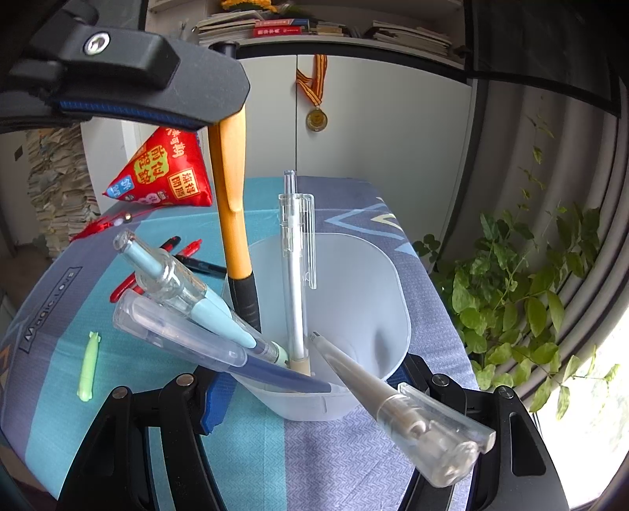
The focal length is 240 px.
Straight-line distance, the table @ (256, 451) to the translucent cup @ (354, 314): 4.0 inches.
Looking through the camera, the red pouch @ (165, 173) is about 12.3 inches away.
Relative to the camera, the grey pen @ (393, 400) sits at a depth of 2.1 inches.
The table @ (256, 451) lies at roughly 4.4 inches from the camera.
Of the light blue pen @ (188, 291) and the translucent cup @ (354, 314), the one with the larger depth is the translucent cup.
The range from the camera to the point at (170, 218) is 13.1 inches.
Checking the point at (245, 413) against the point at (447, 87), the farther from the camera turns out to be the point at (447, 87).
